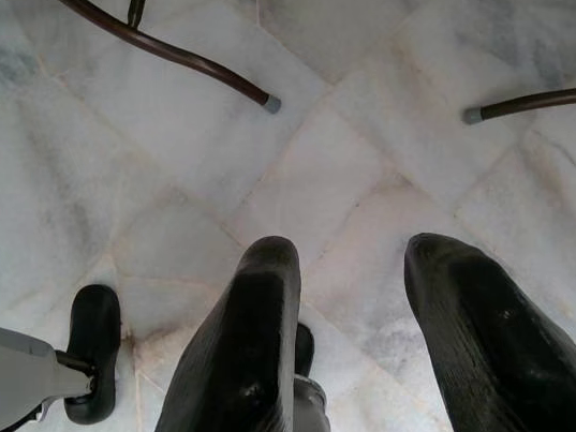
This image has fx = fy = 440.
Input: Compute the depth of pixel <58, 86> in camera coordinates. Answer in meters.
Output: Roughly 0.741 meters.
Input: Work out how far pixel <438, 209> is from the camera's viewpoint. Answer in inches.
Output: Roughly 26.8 inches.
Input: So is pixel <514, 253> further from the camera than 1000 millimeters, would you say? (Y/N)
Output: N.
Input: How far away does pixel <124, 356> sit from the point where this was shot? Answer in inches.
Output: Roughly 25.9 inches.
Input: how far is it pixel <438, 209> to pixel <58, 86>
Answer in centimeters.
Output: Roughly 65.9 centimeters.
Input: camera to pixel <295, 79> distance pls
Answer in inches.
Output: Roughly 28.6 inches.
